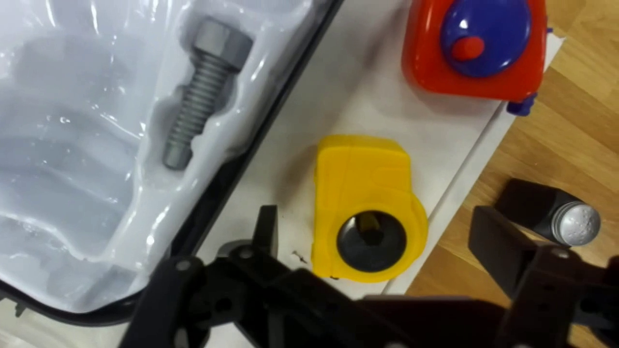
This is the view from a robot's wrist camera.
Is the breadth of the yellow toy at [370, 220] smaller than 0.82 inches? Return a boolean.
false

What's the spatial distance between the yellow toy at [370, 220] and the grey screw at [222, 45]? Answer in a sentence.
It comes to 3.4 inches.

